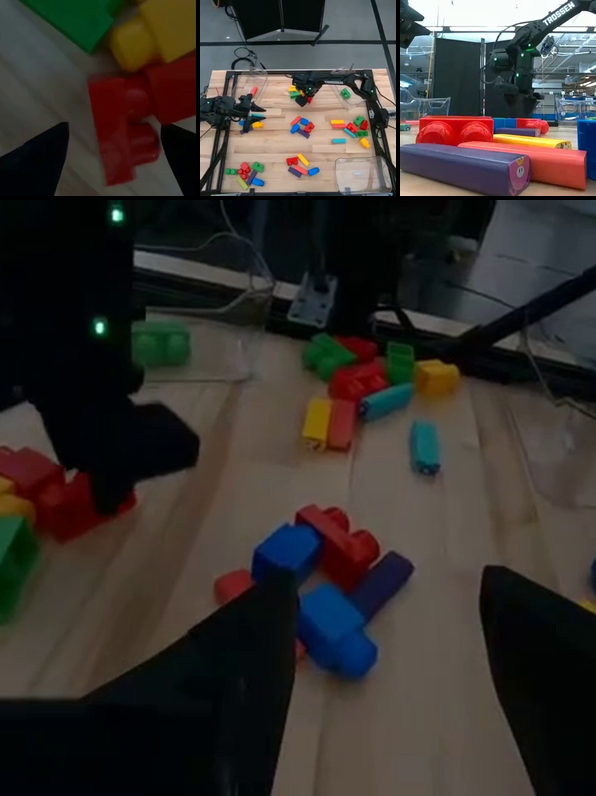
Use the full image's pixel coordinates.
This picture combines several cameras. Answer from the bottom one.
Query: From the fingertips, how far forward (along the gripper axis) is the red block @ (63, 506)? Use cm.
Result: Around 25.1 cm to go.
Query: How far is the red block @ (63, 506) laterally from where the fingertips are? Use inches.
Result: Roughly 8.2 in to the left.
